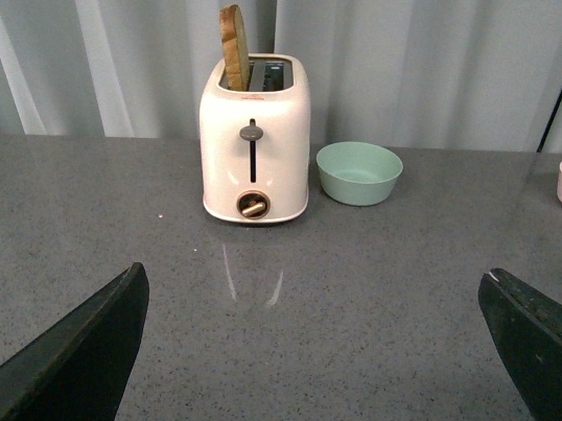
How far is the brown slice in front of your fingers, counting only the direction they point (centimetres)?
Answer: Still 42.7 centimeters.
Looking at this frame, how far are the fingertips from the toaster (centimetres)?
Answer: approx 34.4 centimeters
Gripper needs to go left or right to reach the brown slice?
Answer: Pretty sure it's left.
